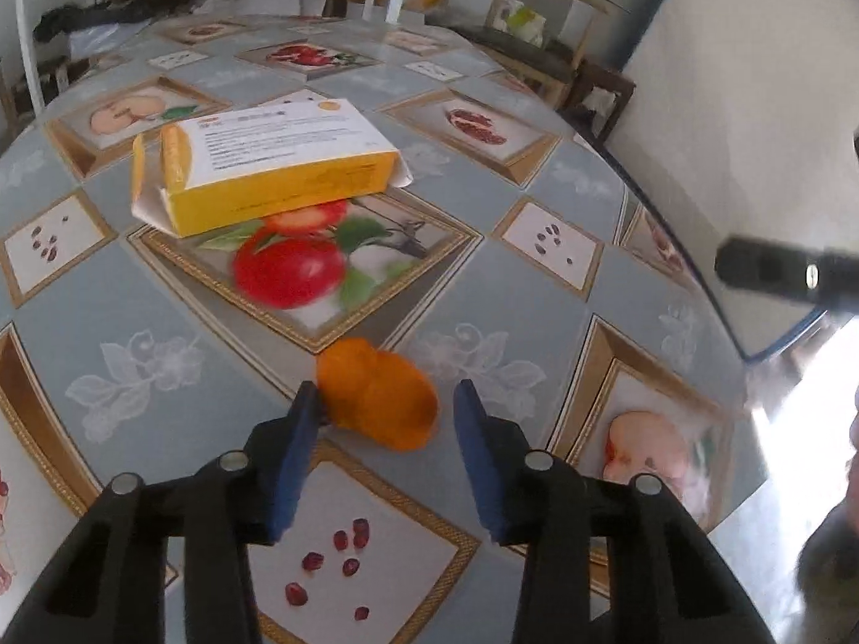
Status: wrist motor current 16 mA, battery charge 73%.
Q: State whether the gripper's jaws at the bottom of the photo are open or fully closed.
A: Open
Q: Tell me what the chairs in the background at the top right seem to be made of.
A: Wood, by the look of it
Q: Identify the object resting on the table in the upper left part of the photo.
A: It is a yellow and white carton with printed text.
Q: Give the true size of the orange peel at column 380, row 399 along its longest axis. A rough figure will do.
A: 4 centimeters
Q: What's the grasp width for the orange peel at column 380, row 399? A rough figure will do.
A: 3 centimeters
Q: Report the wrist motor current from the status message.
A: The wrist motor current is 16 mA.
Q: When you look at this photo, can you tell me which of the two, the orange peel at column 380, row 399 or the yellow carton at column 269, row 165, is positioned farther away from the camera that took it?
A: the yellow carton
